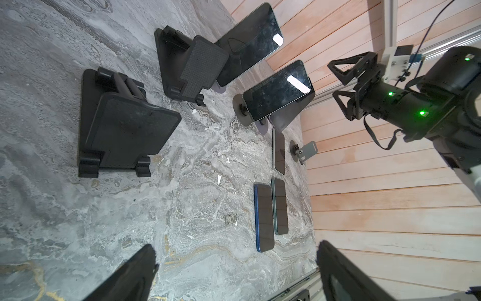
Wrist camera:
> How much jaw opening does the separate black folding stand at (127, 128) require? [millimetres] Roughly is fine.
106 mm
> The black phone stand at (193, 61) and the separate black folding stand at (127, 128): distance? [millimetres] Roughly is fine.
144 mm
